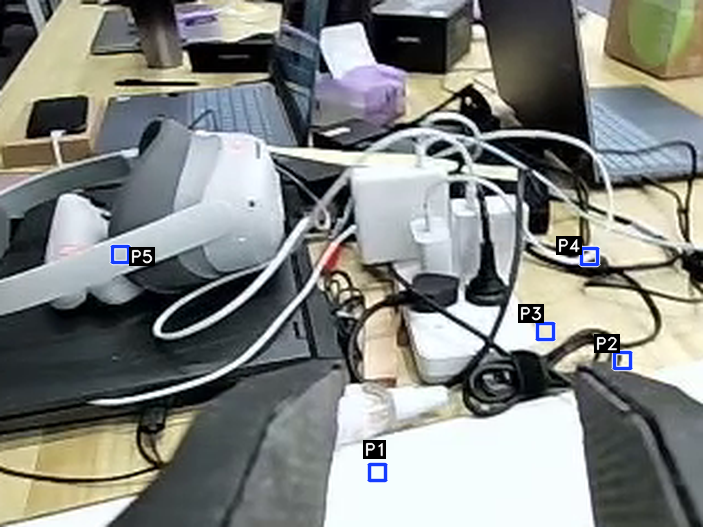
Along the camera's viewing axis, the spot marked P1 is 0.39 m out.
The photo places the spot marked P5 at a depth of 0.50 m.
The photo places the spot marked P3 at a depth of 0.52 m.
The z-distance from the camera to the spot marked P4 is 0.59 m.
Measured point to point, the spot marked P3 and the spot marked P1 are 0.21 m apart.
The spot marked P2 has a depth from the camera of 0.48 m.
